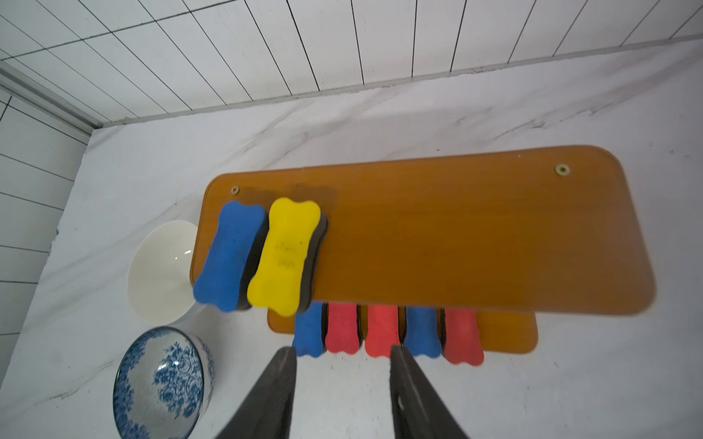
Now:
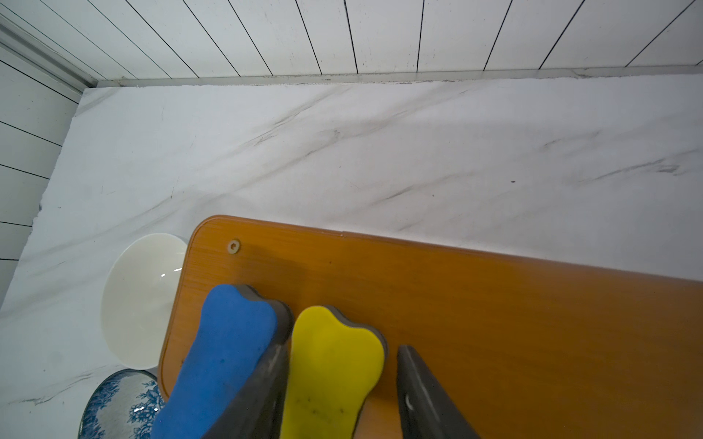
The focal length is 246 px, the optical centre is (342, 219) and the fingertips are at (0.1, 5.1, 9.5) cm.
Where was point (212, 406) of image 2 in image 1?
[230, 266]
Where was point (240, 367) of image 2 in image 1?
[245, 240]
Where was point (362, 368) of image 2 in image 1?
[309, 219]
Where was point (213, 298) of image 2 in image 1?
[225, 210]
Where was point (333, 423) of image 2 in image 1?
[297, 251]
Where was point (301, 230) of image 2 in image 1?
[277, 173]
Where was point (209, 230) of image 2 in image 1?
[217, 184]
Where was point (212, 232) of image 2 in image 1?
[220, 185]
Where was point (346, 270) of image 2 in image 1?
[305, 190]
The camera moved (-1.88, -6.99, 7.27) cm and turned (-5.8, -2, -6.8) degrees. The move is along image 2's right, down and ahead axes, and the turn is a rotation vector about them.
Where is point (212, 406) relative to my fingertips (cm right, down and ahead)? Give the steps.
In image 1: (230, 266)
Lens distortion: small
Corrected for the turn = (230, 266) rotated by (5.8, 2, 6.8) degrees = (238, 227)
Parallax in y = 227 - 406 = -179 px
Pixels from centre = 227 - 219 = 8 px
Depth = (focal length * move down - pixels from centre * move ahead) / parallax = (246 * (-6.99) - 8 * 7.27) / (-179) = (-1719.54 - 58.16) / (-179) = -1777.7 / (-179) = 9.9 cm
Right of the camera ≈ -5.2 cm
Down from the camera ≈ 7.1 cm
Offset = (right, down, depth) - fingertips = (-5.2, 7.1, 9.9) - (0.1, 5.1, 9.5) = (-5.3, 2.0, 0.4) cm
Is that point where the fingertips would close? no
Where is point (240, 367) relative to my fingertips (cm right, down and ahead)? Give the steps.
In image 1: (245, 240)
Lens distortion: small
Corrected for the turn = (245, 240) rotated by (5.8, 2, 6.8) degrees = (255, 204)
Parallax in y = 204 - 367 = -163 px
Pixels from centre = 204 - 219 = -15 px
Depth = (focal length * move down - pixels from centre * move ahead) / parallax = (246 * (-6.99) - (-15) * 7.27) / (-163) = (-1719.54 - (-109.05)) / (-163) = -1610.49 / (-163) = 9.9 cm
Right of the camera ≈ -4.1 cm
Down from the camera ≈ 5.5 cm
Offset = (right, down, depth) - fingertips = (-4.1, 5.5, 9.9) - (0.1, 5.1, 9.5) = (-4.2, 0.4, 0.4) cm
Is that point where the fingertips would close? maybe
